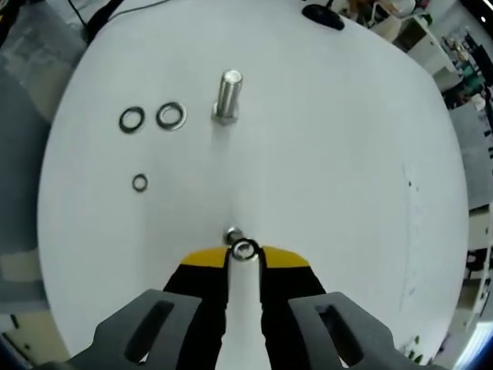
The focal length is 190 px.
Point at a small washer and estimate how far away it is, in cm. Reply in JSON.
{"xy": [172, 105], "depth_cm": 21.0}
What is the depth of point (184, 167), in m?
0.194
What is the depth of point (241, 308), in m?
0.162
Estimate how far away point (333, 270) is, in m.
0.188
